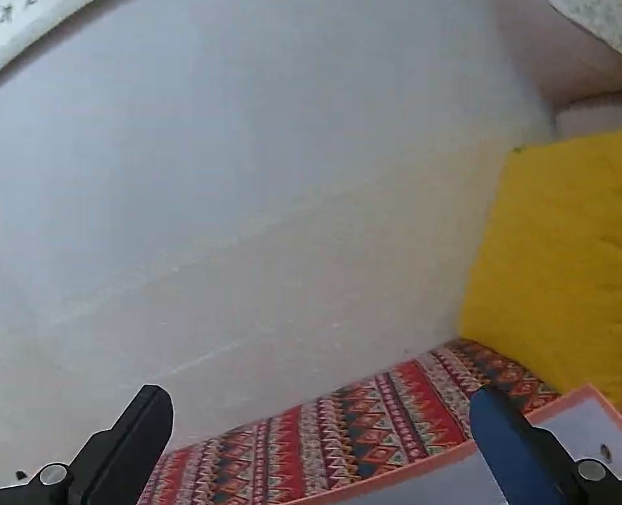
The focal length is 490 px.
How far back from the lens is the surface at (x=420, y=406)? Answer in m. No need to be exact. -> 0.60 m
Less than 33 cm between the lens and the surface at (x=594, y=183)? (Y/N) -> N
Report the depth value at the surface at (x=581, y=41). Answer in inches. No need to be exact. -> 17 in
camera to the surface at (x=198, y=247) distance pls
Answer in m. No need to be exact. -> 0.62 m
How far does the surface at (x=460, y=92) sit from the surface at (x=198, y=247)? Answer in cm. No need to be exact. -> 44 cm
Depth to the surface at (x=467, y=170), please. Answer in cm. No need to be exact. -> 65 cm
